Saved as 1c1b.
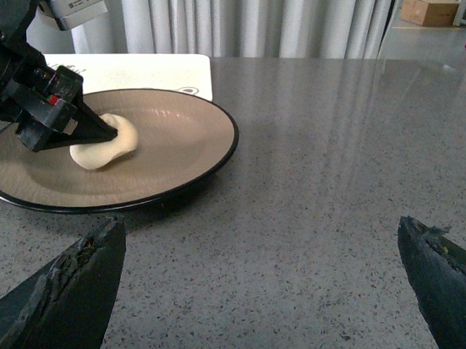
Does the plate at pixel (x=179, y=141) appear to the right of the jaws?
no
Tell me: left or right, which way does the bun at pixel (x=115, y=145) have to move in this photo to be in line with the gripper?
right
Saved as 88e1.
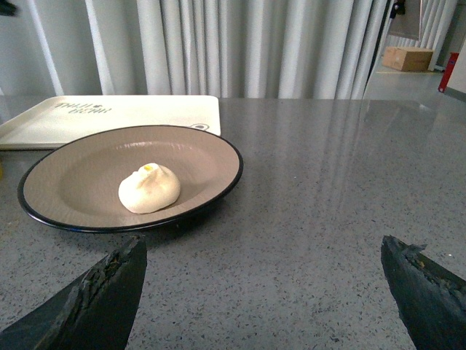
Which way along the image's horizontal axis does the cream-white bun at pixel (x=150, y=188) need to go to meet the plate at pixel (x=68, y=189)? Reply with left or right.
left
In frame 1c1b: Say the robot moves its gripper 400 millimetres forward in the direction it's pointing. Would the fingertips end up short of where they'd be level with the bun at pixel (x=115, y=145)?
no
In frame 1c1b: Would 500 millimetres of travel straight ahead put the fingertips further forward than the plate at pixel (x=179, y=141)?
yes
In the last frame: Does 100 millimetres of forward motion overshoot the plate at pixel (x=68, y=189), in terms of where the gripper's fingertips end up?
no
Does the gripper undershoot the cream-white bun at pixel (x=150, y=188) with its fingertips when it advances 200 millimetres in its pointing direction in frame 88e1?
no
